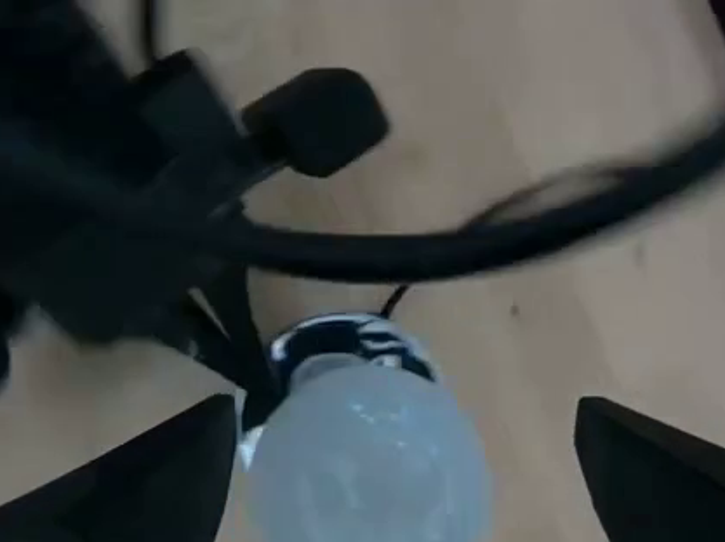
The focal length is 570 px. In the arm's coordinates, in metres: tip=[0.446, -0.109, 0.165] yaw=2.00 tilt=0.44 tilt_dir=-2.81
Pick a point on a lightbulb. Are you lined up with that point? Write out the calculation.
Lightbulb: pixel (372, 478)
Spot straight below the gripper: (396, 403)
Gap right in the image ~ -0.005 m
Gap up in the image ~ -0.016 m
Image right, in the arm's axes = (cos(yaw), sin(yaw)) = (cos(2.00), sin(2.00)) = (-0.416, 0.909)
Image up, in the arm's axes = (-sin(yaw), cos(yaw)) = (-0.909, -0.416)
Move = gap right * image right + gap up * image up = -0.005 * (-0.416, 0.909) + (-0.016) * (-0.909, -0.416) = (0.017, 0.002) m
Goal = tip + move = (0.446, -0.109) + (0.017, 0.002) = (0.463, -0.107) m
Distance to move = sqrt(0.017**2 + 0.002**2) = 0.017 m
Lined up (within 0.02 m)? 0.017 < 0.02, so yes
